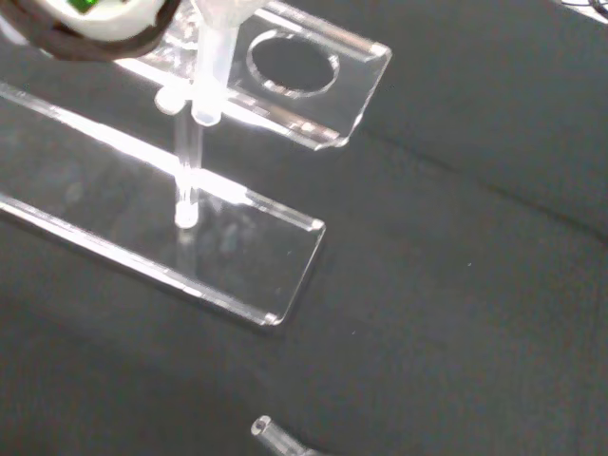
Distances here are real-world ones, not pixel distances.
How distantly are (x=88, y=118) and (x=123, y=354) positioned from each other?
0.210 meters

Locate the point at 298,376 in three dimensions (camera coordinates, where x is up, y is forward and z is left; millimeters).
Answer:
(-102, 399, 5)

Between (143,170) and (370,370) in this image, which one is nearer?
(370,370)

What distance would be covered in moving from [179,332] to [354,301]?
131 millimetres

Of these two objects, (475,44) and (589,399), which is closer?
(589,399)

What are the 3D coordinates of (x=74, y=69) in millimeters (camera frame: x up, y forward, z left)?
(139, 510, 202)

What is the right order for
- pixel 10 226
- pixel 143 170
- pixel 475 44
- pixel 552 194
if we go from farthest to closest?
pixel 475 44 → pixel 552 194 → pixel 143 170 → pixel 10 226

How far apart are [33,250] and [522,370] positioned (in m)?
0.364

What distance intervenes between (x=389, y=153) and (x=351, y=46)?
227 millimetres

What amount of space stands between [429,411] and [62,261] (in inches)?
10.92

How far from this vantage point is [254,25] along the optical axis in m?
0.305

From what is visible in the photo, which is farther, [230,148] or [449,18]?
[449,18]

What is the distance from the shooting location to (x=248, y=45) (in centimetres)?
29.5

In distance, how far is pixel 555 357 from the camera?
44.6 centimetres

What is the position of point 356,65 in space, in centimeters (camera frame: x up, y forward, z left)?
(8.5, 30.2, -2.6)

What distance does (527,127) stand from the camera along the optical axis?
22.97 inches

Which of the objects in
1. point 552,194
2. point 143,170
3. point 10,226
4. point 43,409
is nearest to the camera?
point 43,409

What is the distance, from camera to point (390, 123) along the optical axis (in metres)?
0.551

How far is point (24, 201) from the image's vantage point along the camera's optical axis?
43.2 cm

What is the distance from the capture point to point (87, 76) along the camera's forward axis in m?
0.509

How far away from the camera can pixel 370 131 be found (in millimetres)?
540

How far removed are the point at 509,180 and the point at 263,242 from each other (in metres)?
0.245

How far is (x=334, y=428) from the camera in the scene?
384mm
